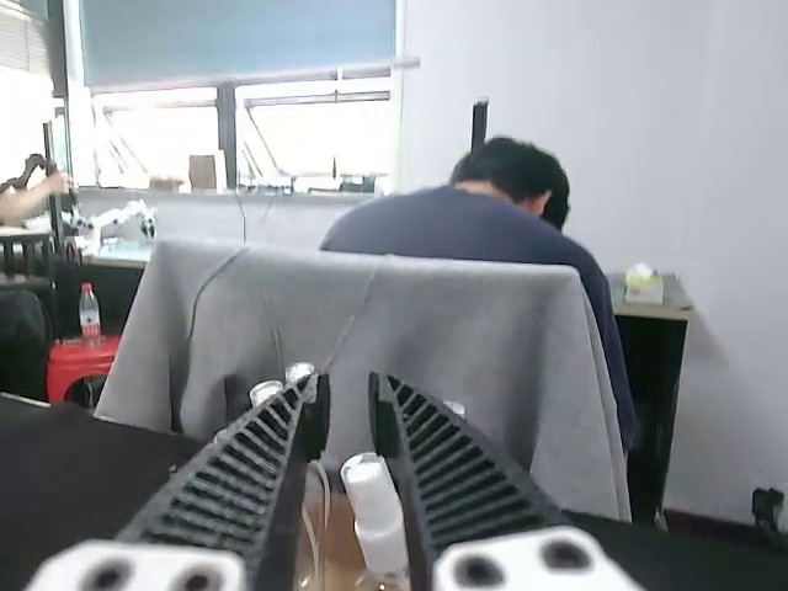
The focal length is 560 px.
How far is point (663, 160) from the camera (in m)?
1.612
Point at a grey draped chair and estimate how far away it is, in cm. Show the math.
Location: (371, 320)
Edge pixels: (131, 316), (613, 396)
Span in the image = √((613 − 131)² + (396 − 316)²) = 489 px
Physical span ≈ 49.4 cm
Depth = focal length × physical span / span in the image = 560 × 49.4 / 489 = 56.6 cm
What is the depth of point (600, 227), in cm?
172.1
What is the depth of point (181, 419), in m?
0.630
